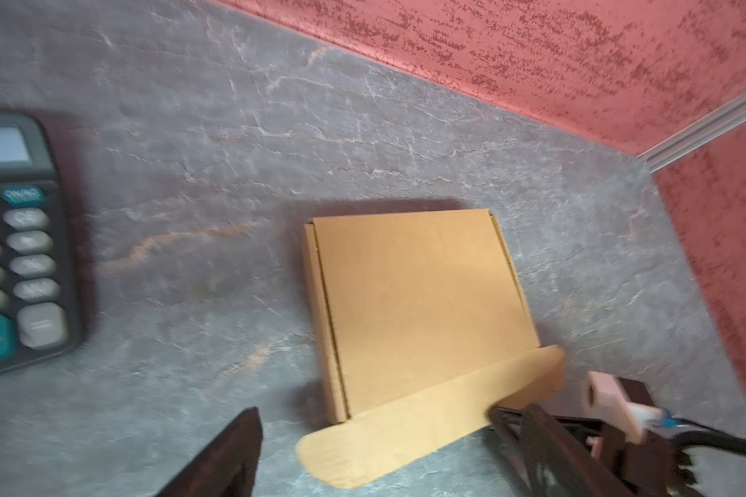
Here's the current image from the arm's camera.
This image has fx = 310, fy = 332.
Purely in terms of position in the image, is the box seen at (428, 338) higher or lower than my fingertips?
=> In the image, the box seen at (428, 338) appears higher than the fingertips.
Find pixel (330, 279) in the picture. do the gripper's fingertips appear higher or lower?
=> In the picture, the gripper's fingertips appear lower than pixel (330, 279).
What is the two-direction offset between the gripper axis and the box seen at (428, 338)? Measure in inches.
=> Move the gripper 1.3 inches right and 3.3 inches down.
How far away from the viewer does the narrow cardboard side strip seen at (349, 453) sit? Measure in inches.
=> Close to 7.9 inches.
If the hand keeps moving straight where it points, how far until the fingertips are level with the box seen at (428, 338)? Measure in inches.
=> 5.1 inches more.
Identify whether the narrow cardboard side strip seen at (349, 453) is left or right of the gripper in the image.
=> Left!
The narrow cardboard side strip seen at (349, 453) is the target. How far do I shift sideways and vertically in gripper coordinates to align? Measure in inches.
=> You'd move 1.0 inches left and 4.5 inches down.
